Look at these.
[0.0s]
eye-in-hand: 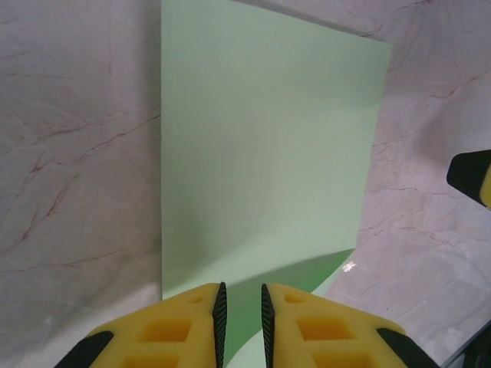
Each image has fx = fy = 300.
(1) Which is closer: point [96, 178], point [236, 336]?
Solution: point [96, 178]
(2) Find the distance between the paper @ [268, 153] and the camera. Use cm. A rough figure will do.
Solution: 11
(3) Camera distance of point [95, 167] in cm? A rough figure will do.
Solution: 8
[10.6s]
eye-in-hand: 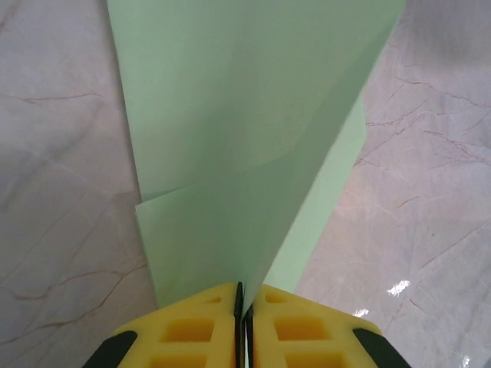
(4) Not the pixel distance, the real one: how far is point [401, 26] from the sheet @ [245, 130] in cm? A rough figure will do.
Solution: 10
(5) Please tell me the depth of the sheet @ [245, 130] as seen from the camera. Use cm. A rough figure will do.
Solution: 10
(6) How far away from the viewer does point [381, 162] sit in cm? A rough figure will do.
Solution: 14
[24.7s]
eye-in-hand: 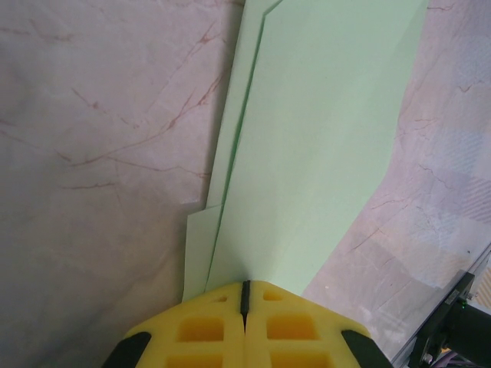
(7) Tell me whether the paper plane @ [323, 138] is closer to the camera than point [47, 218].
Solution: no
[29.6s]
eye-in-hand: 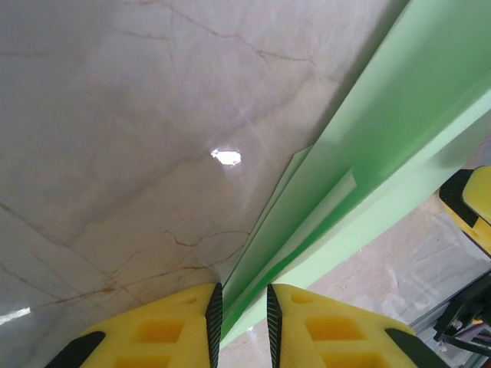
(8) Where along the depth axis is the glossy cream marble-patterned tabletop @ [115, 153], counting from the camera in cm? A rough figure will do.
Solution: 6
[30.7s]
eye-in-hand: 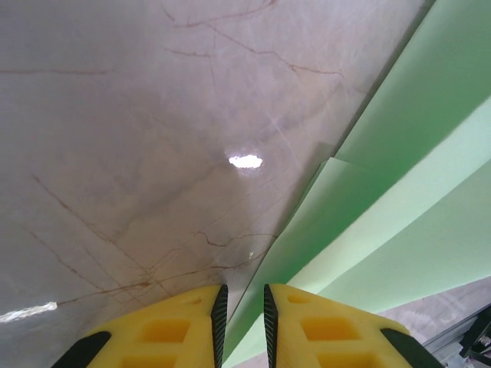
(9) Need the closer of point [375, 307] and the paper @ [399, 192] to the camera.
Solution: paper @ [399, 192]
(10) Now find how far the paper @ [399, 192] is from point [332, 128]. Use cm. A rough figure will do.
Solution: 3
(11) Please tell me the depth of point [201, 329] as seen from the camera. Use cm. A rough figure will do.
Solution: 6
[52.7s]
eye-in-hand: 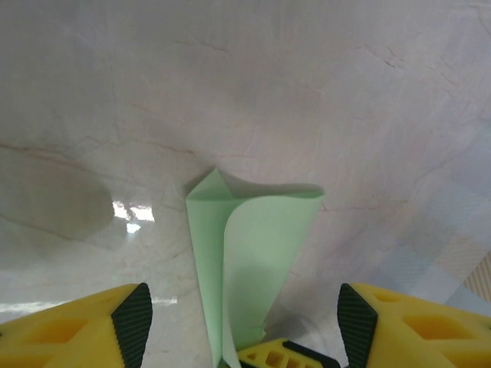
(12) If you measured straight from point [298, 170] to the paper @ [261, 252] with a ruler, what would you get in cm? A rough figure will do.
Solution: 5
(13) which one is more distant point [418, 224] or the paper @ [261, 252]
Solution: point [418, 224]
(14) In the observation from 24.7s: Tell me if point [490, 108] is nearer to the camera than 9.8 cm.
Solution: no
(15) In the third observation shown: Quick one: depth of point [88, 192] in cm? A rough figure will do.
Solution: 6
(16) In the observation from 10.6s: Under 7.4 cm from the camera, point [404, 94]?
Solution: no
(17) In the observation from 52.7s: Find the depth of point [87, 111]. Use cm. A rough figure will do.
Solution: 8
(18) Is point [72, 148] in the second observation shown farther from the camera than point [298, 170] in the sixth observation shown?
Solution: no
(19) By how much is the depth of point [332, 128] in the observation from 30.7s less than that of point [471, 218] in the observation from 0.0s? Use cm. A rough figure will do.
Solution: 14
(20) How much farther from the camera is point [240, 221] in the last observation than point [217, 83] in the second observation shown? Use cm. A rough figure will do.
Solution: 4
